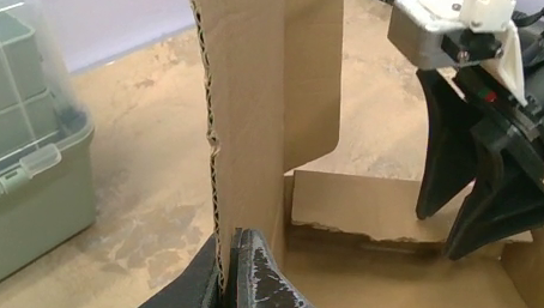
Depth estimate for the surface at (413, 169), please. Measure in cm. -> Approximately 52 centimeters.
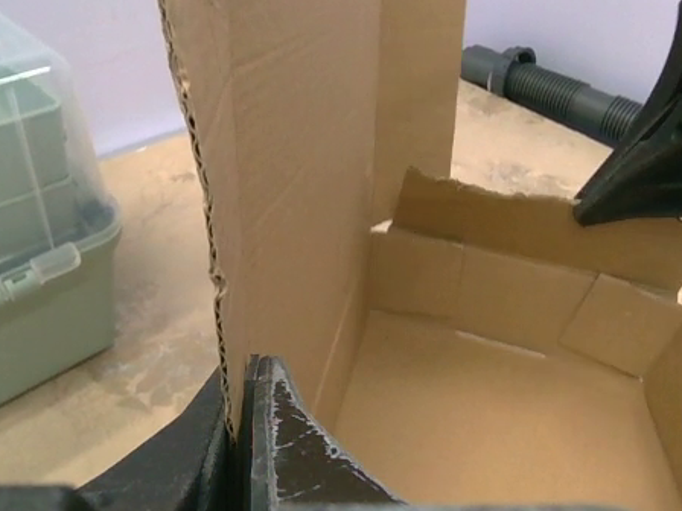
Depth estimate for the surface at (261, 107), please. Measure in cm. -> Approximately 16 centimeters.
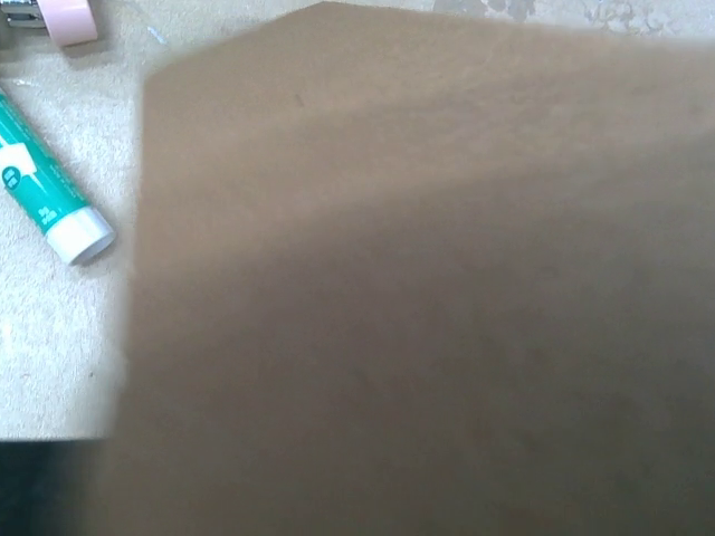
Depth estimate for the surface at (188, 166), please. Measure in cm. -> Approximately 19 centimeters.
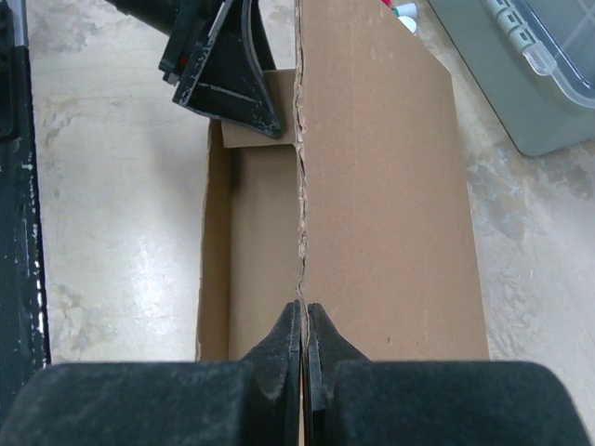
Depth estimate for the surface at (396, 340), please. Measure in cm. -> Approximately 19 centimeters.
